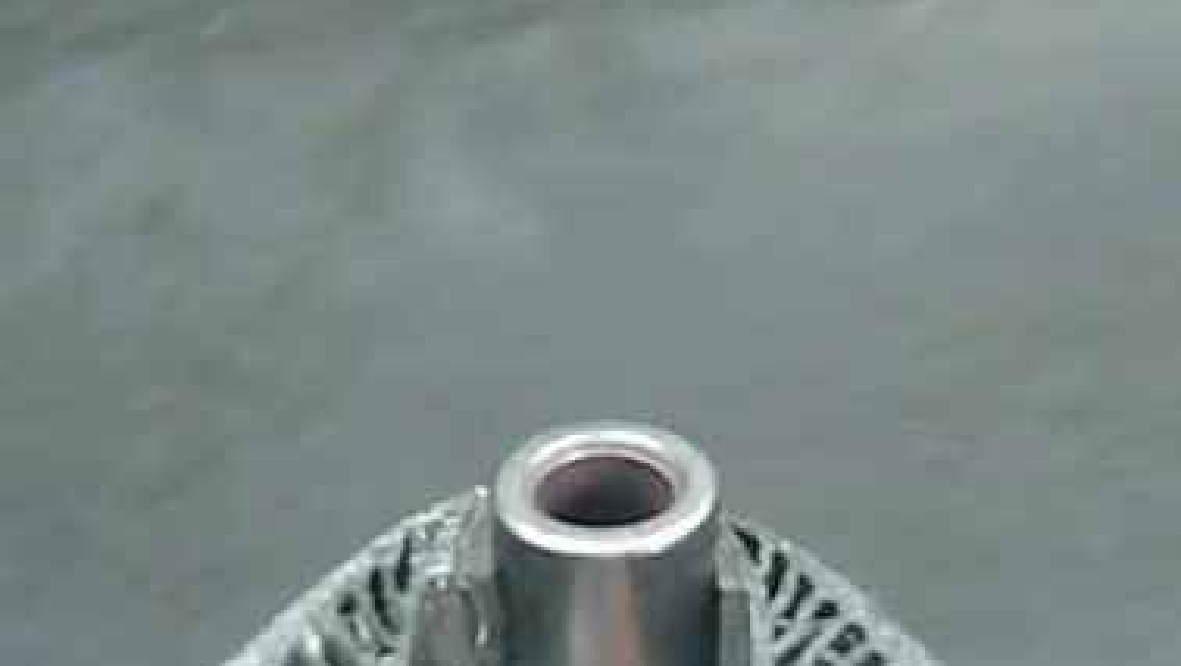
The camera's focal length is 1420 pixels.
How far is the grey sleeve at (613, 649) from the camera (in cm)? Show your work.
Physical span ≈ 2.0 cm
Edges: (488, 641), (716, 656)
Apparent span = sqrt((716 - 488)^2 + (656 - 641)^2) = 228 px
Distance from the camera = focal length * physical span / apparent span = 1420 * 2.0 / 228 = 12.5 cm
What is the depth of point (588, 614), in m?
0.12
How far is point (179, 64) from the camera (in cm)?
22.6
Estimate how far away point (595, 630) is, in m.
0.12
